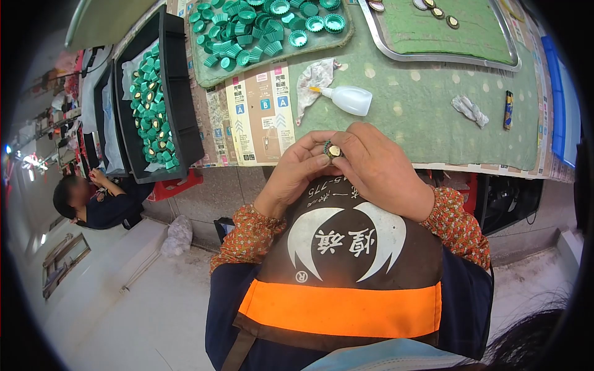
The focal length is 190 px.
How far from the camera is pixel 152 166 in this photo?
48.5 cm

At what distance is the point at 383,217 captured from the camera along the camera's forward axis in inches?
8.80

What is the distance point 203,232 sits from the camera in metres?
1.854

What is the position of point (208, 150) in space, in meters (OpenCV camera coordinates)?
(-0.221, -0.088, 0.425)

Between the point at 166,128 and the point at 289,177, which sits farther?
the point at 166,128

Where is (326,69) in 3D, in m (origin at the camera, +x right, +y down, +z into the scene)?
(0.045, -0.193, 0.271)

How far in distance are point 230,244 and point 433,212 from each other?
14.15 inches

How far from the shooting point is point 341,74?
0.275 m

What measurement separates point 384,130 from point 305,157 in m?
0.145

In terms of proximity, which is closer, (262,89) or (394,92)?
(394,92)

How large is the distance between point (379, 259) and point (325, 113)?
247mm

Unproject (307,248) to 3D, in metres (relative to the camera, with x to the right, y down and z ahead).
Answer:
(0.010, 0.080, 0.237)

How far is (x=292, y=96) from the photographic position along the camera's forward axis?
313 mm

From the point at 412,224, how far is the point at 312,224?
13.9 cm

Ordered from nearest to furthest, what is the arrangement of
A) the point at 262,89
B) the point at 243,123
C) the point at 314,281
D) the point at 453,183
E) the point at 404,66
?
the point at 314,281 → the point at 404,66 → the point at 262,89 → the point at 243,123 → the point at 453,183

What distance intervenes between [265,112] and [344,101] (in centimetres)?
15.2

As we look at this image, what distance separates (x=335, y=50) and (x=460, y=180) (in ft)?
3.820

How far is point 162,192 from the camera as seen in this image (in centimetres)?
111.0

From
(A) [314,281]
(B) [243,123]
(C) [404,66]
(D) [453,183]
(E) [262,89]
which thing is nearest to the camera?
(A) [314,281]

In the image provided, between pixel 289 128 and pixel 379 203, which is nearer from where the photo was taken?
pixel 379 203

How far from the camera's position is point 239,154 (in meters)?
0.399

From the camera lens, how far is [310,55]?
27.6cm

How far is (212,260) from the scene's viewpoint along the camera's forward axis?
0.370 m
